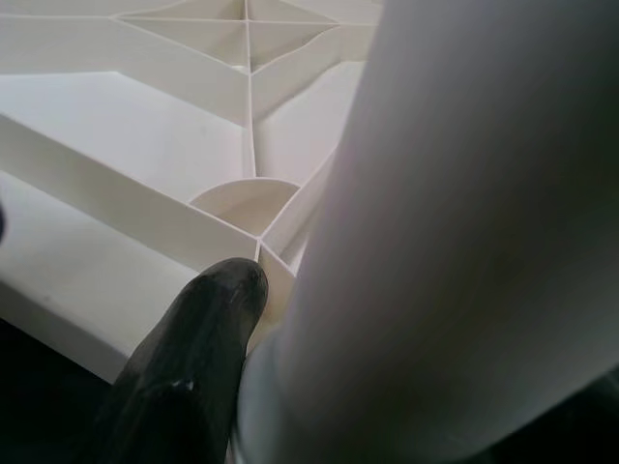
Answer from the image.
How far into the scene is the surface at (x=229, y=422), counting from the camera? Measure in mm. approx. 68mm
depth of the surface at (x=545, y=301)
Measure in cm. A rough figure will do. approx. 8cm
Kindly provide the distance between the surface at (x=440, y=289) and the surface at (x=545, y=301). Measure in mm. approx. 21mm
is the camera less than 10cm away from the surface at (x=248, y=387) yes
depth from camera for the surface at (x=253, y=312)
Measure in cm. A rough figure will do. approx. 8cm
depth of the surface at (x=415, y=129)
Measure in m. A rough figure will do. approx. 0.06m
